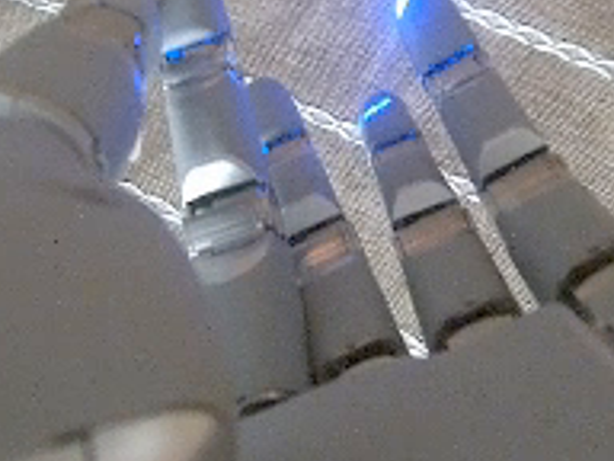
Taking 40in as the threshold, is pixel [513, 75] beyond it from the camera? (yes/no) No.
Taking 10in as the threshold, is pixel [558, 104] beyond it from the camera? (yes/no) Yes.
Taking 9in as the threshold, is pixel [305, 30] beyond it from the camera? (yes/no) Yes.
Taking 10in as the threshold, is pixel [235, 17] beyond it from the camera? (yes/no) Yes.
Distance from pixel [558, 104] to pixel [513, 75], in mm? approx 35mm
